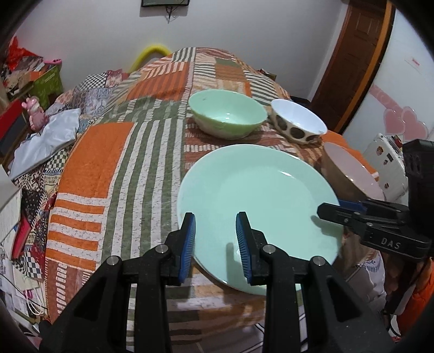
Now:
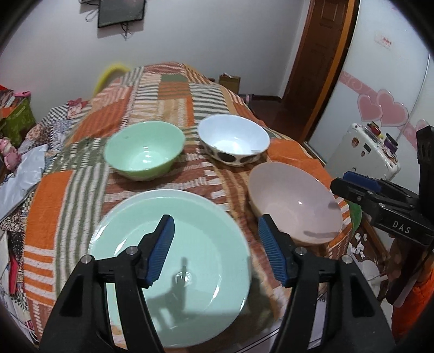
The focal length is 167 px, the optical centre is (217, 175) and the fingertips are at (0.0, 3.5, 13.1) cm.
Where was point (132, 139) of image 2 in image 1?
[209, 102]
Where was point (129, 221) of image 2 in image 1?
[230, 168]
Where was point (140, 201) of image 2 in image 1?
[240, 150]
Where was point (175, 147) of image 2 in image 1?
[255, 116]
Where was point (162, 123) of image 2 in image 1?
[239, 94]
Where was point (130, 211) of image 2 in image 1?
[227, 158]
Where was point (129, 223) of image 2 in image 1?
[230, 168]
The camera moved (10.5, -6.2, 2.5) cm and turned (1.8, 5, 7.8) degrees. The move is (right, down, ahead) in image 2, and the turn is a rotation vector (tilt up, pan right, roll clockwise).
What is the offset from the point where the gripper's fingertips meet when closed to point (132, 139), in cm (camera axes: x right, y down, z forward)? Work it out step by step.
Same point in image 1: (209, 102)
Lens distortion: too large to triangulate
Estimated depth: about 29.7 cm
Right of the camera: about -16.9 cm
Down from the camera: about -7.1 cm
From the fingertips = (right, down, depth) - fingertips = (-16.9, -7.1, 29.7) - (0.0, 3.5, 13.1) = (-16.9, -10.6, 16.6) cm
Is that point where the fingertips would close? no
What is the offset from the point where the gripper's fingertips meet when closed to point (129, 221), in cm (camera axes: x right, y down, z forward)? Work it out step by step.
Same point in image 1: (230, 168)
Lens distortion: too large to triangulate
Estimated depth: about 18.9 cm
Right of the camera: about -11.4 cm
Down from the camera: about 6.0 cm
From the fingertips = (right, down, depth) - fingertips = (-11.4, 6.0, 18.9) - (0.0, 3.5, 13.1) = (-11.4, 2.5, 5.8) cm
Is that point where the fingertips would close? no
